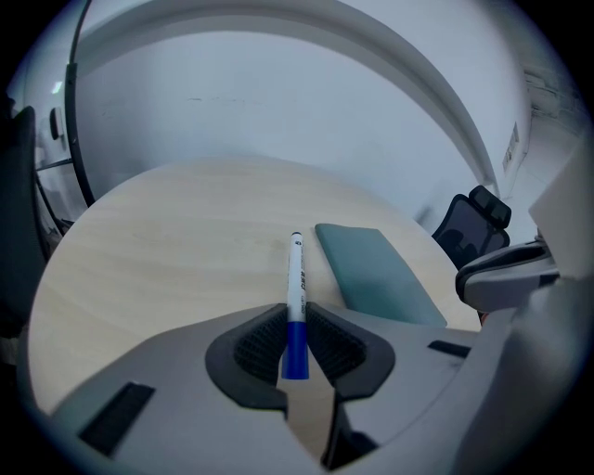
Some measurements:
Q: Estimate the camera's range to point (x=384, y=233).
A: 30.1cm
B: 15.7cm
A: A
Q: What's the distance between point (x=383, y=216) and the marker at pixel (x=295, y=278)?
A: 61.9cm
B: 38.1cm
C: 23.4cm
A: B
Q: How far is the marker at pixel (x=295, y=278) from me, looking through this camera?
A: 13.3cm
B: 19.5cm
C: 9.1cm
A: A
